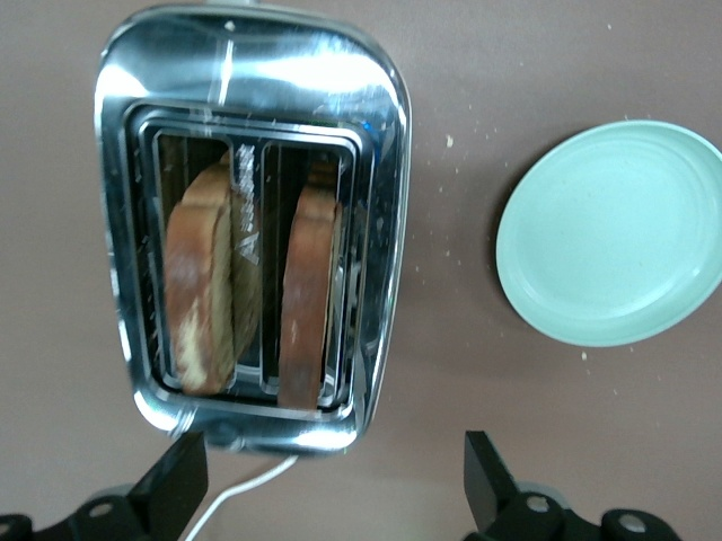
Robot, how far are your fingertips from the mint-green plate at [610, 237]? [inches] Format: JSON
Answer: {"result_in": 13.0}
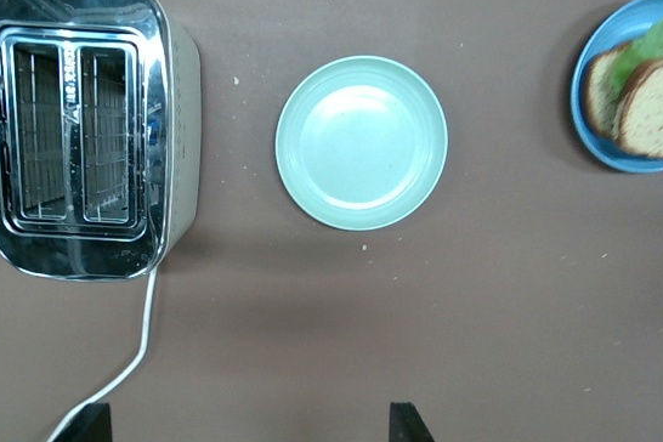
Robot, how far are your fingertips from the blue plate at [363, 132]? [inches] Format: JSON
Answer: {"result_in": 17.4}
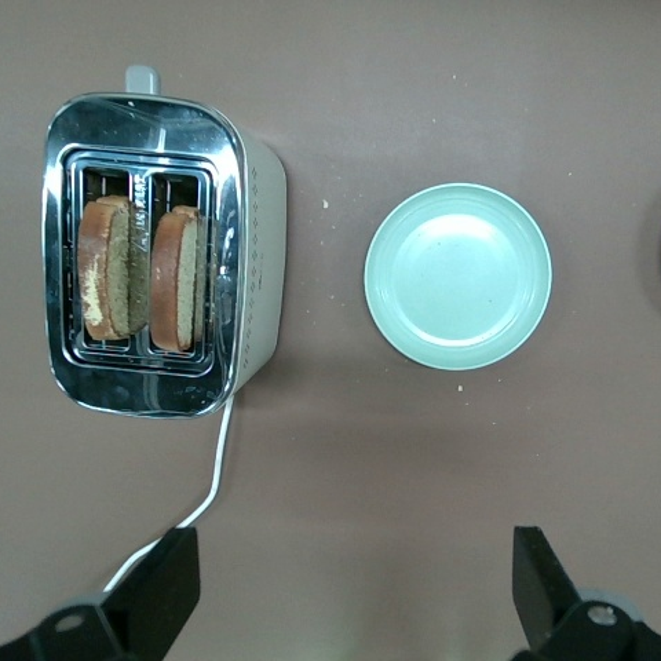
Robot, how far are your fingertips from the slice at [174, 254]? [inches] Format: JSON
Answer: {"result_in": 10.8}
